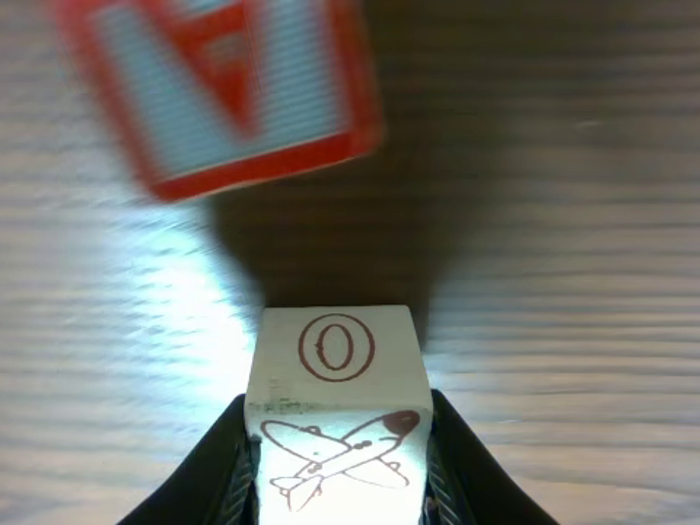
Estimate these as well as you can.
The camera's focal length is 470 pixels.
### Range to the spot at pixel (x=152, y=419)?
11.4 cm.

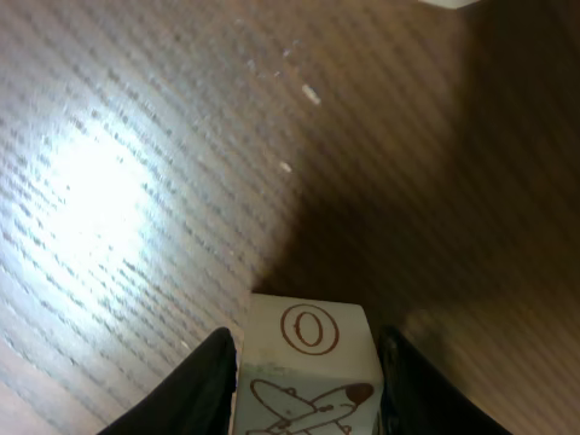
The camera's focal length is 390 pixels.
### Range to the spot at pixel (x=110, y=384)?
11.6 cm.

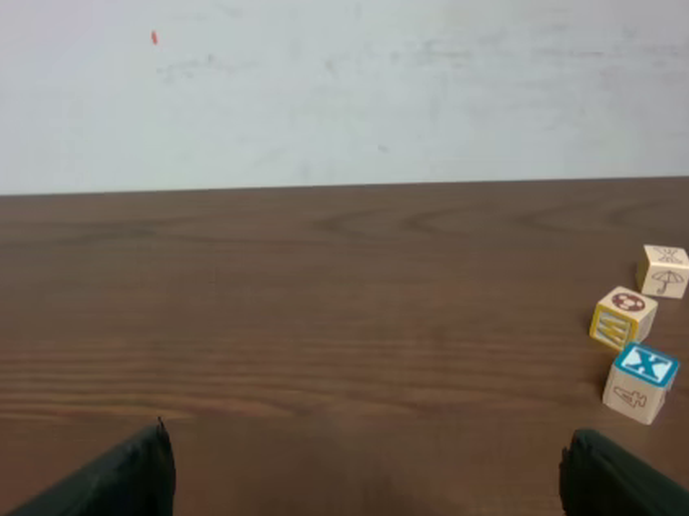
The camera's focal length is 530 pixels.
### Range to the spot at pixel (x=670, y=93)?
54.4 cm.

